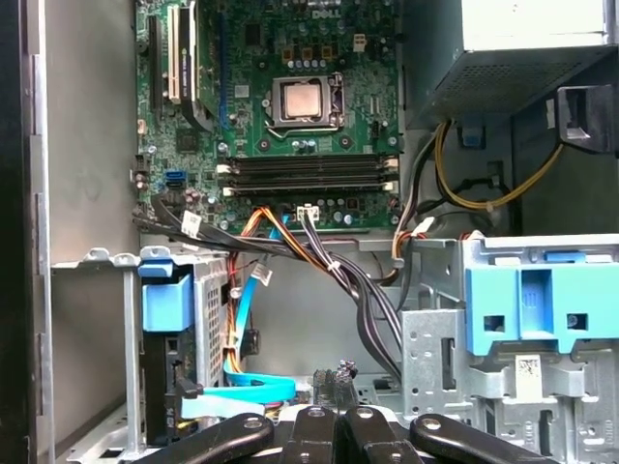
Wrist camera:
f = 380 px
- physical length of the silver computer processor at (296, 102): 0.071 metres
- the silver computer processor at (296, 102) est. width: 0.048 metres
